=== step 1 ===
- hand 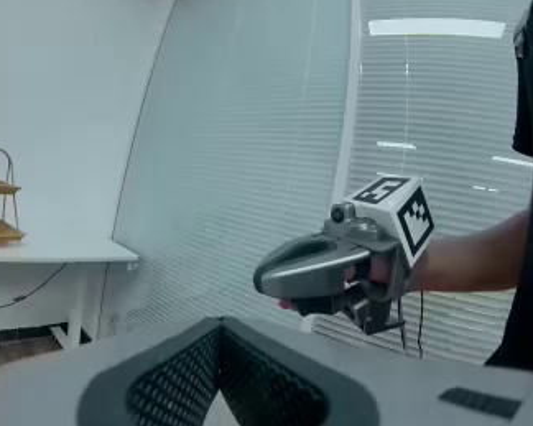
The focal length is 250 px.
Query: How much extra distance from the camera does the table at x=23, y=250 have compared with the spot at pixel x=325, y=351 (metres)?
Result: By about 0.544 m.
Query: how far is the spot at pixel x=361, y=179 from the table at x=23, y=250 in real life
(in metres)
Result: I'd say 1.154 m.
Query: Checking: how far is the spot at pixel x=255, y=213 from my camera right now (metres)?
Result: Somewhere near 0.873 m.
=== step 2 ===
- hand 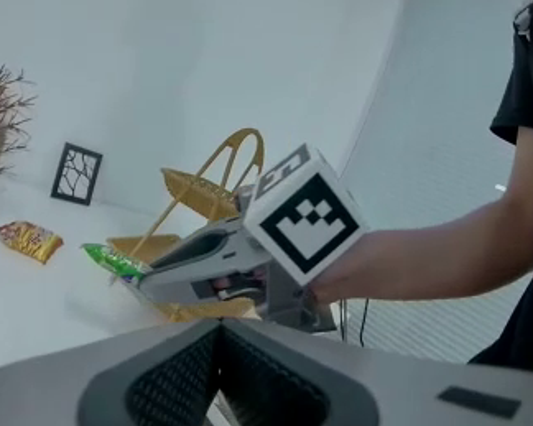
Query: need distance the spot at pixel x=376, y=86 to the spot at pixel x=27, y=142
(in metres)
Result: ~1.275 m
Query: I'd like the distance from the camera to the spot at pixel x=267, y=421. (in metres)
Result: The camera is 0.076 m from the spot at pixel x=267, y=421.
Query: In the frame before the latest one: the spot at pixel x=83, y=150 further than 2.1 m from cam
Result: No.
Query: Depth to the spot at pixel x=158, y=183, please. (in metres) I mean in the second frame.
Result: About 0.725 m.
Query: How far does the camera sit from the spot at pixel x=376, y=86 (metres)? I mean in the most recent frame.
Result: Maybe 0.994 m.
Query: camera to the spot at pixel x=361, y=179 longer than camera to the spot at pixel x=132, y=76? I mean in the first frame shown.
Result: No.
